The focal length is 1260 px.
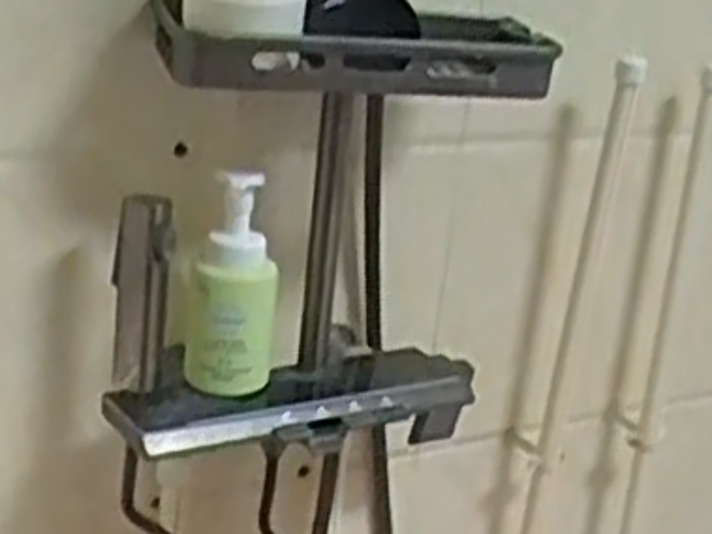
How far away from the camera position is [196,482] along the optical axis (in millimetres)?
1010

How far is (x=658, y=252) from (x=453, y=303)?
0.700 feet

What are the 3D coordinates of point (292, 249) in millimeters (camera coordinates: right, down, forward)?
(-49, -14, 973)

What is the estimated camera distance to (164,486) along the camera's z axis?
1.007 m

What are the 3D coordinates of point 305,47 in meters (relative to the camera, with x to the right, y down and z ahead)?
(-0.034, -0.146, 0.834)

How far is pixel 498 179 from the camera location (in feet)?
3.697

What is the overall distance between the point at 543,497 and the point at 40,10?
2.395ft

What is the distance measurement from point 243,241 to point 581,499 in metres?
0.590

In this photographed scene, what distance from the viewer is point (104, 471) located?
3.272 feet

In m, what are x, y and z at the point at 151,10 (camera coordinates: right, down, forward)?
(-0.144, -0.180, 0.875)

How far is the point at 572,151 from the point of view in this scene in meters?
1.150

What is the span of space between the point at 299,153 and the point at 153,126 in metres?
0.110

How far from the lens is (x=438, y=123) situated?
1076 millimetres

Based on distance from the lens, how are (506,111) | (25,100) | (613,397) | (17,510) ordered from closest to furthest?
(25,100) → (17,510) → (506,111) → (613,397)

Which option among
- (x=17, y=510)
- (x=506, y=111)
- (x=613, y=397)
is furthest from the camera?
(x=613, y=397)

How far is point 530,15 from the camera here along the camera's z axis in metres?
1.156

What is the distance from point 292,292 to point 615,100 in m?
0.344

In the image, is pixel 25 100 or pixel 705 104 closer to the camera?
pixel 25 100

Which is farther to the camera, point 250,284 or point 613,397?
point 613,397

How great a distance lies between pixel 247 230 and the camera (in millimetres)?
896

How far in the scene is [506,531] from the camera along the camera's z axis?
129.6 cm

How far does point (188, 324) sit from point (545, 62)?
1.054ft

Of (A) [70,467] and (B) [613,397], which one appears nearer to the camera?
(A) [70,467]
